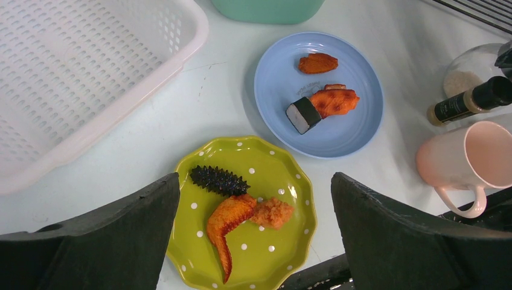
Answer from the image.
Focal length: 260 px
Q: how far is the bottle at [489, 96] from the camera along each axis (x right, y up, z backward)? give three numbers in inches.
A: (12.2, 2.6, -13.6)
